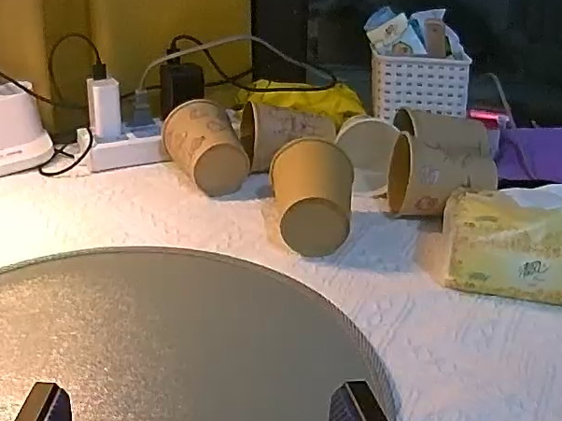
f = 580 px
**Which vertical rule-of-thirds line is the desk lamp farther from: left or right?
a. left
b. right**
b. right

**If paper is unrolled rightward across the image from beyond both, which of the desk lamp or the cup vanishes under it first?
a. the cup
b. the desk lamp**
b. the desk lamp

